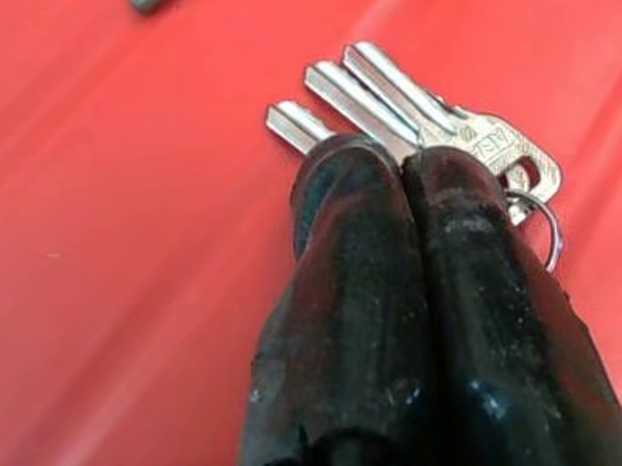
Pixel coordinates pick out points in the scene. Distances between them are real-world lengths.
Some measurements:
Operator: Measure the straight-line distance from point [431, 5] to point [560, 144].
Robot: 0.038 m
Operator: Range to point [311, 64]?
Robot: 0.116 m
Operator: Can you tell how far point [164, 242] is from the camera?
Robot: 0.107 m
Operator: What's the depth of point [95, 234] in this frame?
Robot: 0.110 m
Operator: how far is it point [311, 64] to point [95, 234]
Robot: 0.048 m
